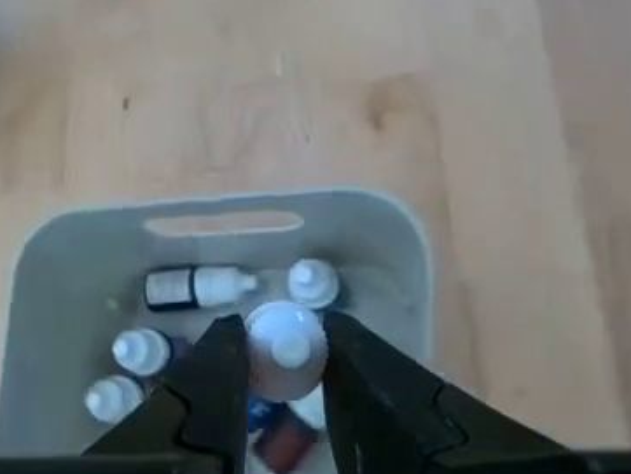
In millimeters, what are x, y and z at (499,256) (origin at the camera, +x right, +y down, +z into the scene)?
(69, 7, 231)

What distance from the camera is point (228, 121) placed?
0.882ft

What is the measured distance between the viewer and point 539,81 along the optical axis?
0.247 m

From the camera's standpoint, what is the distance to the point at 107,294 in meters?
0.227

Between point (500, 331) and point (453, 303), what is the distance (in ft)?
0.063

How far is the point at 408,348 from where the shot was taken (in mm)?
223

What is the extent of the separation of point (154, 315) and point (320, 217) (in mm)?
93

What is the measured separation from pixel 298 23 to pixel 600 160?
144 mm

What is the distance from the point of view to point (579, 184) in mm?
233

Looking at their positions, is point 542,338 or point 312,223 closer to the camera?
point 312,223

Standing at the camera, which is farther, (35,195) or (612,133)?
(35,195)

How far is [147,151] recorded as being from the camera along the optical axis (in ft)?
0.893

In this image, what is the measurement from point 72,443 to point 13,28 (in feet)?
0.804

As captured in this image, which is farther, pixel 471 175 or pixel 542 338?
pixel 471 175

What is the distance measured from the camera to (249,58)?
27.6 cm

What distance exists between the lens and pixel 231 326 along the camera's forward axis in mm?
99

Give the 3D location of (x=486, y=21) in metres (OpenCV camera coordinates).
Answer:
(0.073, -0.093, 0.258)
